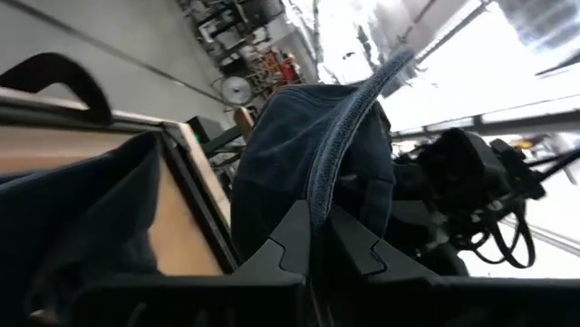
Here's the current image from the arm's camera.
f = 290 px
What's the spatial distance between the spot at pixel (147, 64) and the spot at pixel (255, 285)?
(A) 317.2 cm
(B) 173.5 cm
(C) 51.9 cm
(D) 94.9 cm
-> (A) 317.2 cm
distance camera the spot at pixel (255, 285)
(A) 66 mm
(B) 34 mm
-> (B) 34 mm
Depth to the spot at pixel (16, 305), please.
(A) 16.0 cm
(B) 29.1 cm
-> (A) 16.0 cm
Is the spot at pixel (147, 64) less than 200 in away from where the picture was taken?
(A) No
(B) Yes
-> (B) Yes
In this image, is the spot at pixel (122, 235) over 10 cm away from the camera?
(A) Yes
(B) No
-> (A) Yes
